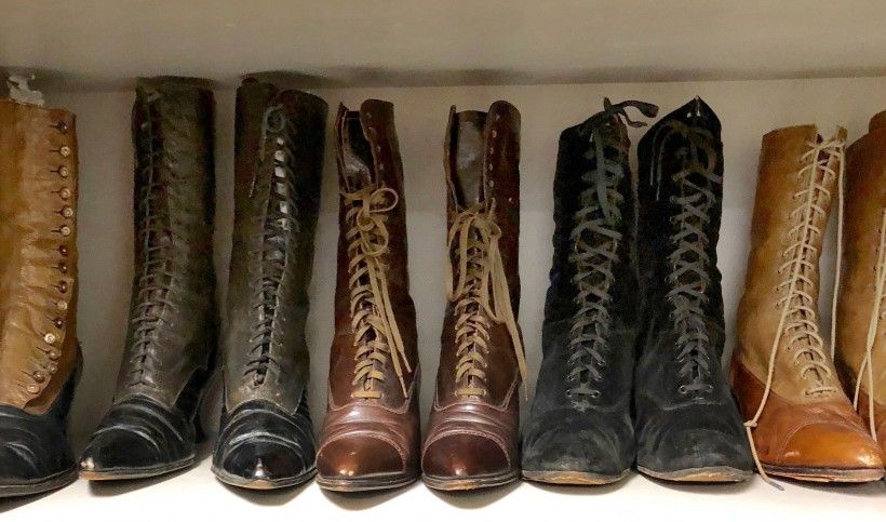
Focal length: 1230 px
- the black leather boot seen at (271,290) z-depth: 105.7 cm
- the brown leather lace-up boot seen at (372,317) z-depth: 103.5 cm
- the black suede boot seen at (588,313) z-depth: 104.0 cm
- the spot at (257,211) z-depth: 107.0 cm
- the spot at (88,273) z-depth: 119.2 cm
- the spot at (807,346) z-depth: 101.0 cm
